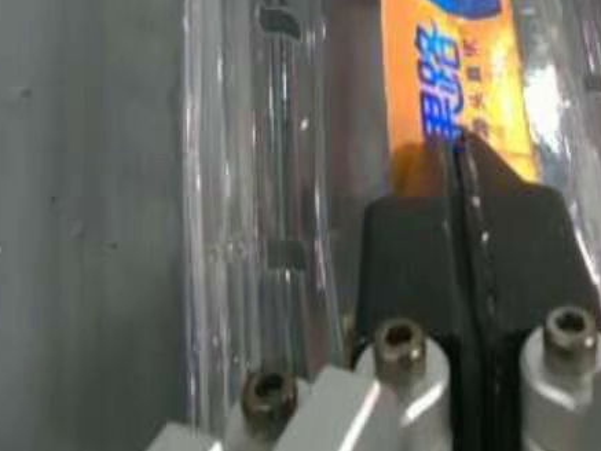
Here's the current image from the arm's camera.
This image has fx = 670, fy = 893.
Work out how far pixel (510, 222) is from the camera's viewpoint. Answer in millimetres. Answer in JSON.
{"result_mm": 115}
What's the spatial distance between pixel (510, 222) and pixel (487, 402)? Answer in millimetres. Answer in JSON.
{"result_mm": 25}
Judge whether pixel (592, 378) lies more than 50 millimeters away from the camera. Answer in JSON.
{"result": true}
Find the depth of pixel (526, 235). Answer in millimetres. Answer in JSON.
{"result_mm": 111}
